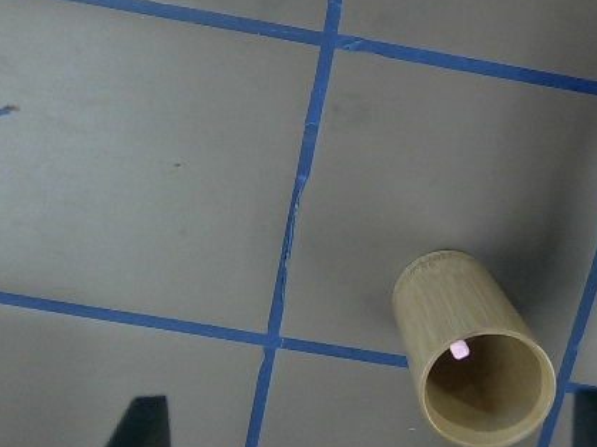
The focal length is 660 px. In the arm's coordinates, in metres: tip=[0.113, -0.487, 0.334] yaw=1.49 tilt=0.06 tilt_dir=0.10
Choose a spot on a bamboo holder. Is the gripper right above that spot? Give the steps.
Bamboo holder: pixel (488, 399)
Spot straight below the gripper: (329, 168)
Offset right in the picture: about 0.101 m
Offset up in the picture: about -0.145 m
Picture right, in the arm's axes = (cos(yaw), sin(yaw)) = (cos(1.49), sin(1.49)) = (0.081, 0.997)
Picture up, in the arm's axes = (-sin(yaw), cos(yaw)) = (-0.997, 0.081)
Move = offset right * picture right + offset up * picture up = 0.101 * (0.081, 0.997) + (-0.145) * (-0.997, 0.081) = (0.153, 0.089) m
Goal = tip + move = (0.113, -0.487) + (0.153, 0.089) = (0.266, -0.398) m
Length of the move = sqrt(0.153^2 + 0.089^2) = 0.177 m
Lined up (within 0.02 m)? 0.177 >= 0.02, so no
